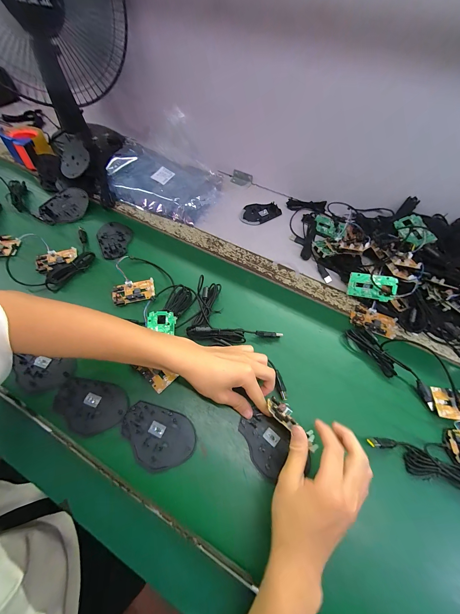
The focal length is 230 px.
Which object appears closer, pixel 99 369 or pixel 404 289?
pixel 99 369

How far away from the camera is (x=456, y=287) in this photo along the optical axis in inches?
16.78

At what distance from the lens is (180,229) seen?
54.8 centimetres

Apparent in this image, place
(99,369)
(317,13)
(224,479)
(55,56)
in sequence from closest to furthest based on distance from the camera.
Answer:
(224,479)
(99,369)
(317,13)
(55,56)

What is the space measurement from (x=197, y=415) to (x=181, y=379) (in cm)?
6.1

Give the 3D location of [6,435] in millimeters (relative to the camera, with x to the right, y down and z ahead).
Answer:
(-329, 189, 337)

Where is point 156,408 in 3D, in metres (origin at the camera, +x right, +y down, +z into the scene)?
(-0.112, 0.154, 0.348)

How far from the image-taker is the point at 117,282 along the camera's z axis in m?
0.480

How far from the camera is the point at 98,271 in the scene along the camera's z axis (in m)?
0.483

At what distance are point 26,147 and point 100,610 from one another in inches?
41.77

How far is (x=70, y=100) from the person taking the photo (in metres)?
0.689

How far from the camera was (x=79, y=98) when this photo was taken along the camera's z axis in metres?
0.598

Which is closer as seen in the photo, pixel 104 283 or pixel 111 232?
pixel 104 283

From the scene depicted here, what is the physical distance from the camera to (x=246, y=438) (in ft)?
1.103

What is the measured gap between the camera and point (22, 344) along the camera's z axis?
272mm

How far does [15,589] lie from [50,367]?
28.9cm

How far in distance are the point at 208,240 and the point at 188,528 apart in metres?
0.495

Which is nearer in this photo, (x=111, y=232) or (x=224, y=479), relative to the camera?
(x=224, y=479)

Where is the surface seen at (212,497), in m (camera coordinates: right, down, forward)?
(-0.023, 0.251, 0.302)

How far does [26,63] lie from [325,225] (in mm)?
813

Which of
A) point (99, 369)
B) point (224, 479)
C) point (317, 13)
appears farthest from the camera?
point (317, 13)

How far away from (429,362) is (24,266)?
0.835 metres

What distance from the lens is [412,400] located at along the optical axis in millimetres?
371
